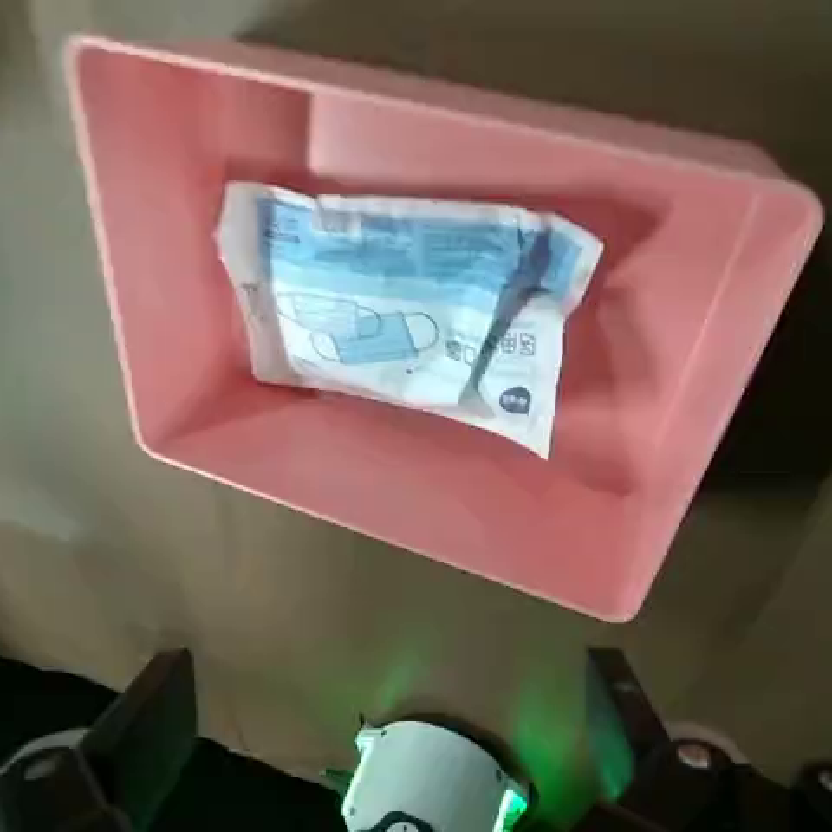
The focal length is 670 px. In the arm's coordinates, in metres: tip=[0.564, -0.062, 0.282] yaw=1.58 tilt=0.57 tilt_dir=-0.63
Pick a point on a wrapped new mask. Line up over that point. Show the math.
Wrapped new mask: pixel (404, 318)
Going straight down, the gripper lands at: (584, 284)
Error right in the picture ≈ -0.103 m
Error up in the picture ≈ -0.033 m
Picture right, in the arm's axes = (cos(yaw), sin(yaw)) = (cos(1.58), sin(1.58)) = (-0.009, 1.000)
Picture up, in the arm's axes = (-sin(yaw), cos(yaw)) = (-1.000, -0.009)
Move = error right · picture right + error up · picture up = -0.103 · (-0.009, 1.000) + (-0.033) · (-1.000, -0.009) = (0.034, -0.103) m
New position = tip + move = (0.564, -0.062) + (0.034, -0.103) = (0.598, -0.165) m
Length of the move = √(0.034² + (-0.103)²) = 0.108 m
Lined up before moving (within 0.02 m)? 0.108 ≥ 0.02, so no
